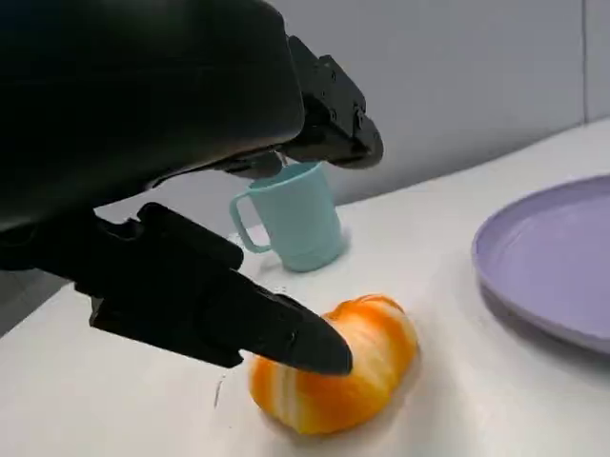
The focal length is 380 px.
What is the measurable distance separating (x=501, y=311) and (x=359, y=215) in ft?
0.790

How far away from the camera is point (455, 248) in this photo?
320 millimetres

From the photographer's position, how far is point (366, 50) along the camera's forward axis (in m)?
0.446

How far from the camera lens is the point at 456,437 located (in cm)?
17.6

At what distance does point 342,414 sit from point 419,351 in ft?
0.229

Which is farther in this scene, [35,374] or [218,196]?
[218,196]

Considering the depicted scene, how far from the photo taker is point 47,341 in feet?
1.518

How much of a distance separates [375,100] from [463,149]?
132 millimetres

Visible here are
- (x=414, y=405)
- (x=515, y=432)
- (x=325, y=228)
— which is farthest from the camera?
(x=325, y=228)

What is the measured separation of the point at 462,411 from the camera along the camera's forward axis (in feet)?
0.612

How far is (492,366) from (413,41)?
1.242 feet

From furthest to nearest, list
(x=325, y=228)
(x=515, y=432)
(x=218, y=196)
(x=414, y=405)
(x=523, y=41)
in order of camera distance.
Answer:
(x=218, y=196) → (x=523, y=41) → (x=325, y=228) → (x=414, y=405) → (x=515, y=432)

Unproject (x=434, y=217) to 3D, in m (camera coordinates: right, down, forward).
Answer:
(0.127, -0.013, 0.386)

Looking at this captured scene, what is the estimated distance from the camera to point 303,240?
352mm

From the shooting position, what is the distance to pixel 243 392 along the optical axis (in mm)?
255

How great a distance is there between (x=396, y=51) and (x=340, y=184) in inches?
7.13

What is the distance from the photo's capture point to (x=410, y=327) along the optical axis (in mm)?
220

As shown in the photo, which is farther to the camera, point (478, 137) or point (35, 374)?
point (478, 137)

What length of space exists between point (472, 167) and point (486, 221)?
0.248 m

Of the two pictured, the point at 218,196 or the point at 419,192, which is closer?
the point at 419,192

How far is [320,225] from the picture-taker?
0.348 meters

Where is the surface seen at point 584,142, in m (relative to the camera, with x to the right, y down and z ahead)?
(0.307, -0.099, 0.415)

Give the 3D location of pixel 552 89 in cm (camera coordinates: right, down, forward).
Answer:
(29.2, -17.1, 44.7)
